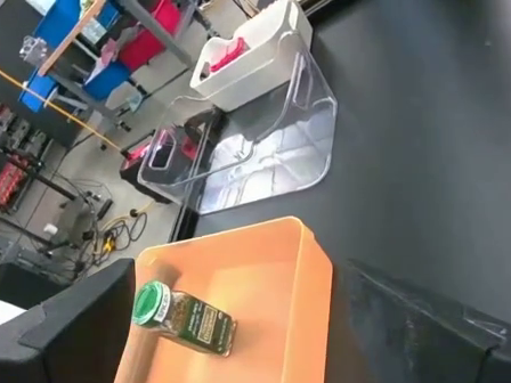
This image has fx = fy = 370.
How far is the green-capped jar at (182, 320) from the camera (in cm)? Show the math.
Physical size: about 4.7 cm
Edge pixels: (174, 341), (193, 296)
Apparent size = sqrt((193 - 174)^2 + (341 - 296)^2) = 49 px
Distance = focal length * physical size / apparent size = 370 * 4.7 / 49 = 35.5 cm
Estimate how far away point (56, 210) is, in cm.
394.7
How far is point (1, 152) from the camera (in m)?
3.25
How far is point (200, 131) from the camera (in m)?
0.67
